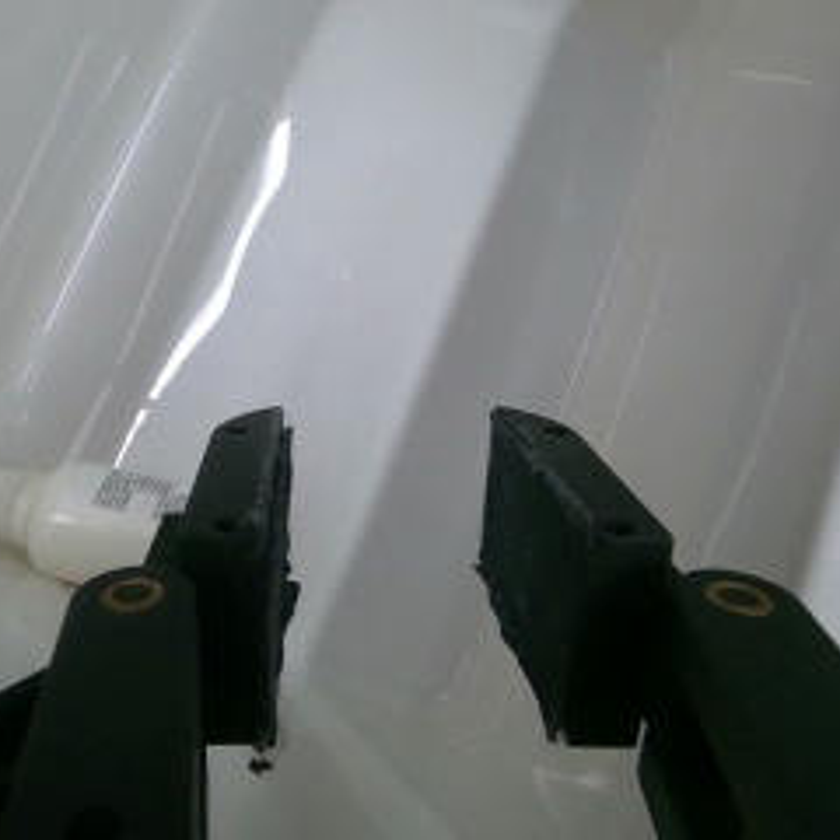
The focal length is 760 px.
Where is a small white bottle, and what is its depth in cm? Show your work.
Location: (78, 516)
Endpoints: (42, 572), (67, 463)
Size in pixels = sqrt((67 - 42)^2 + (572 - 463)^2) = 112 px
Physical size ≈ 3.1 cm
Distance from the camera = focal length * physical size / size in pixels = 760 * 3.1 / 112 = 21.0 cm
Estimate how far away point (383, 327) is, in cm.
22.5
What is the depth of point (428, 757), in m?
0.202
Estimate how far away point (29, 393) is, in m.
0.226
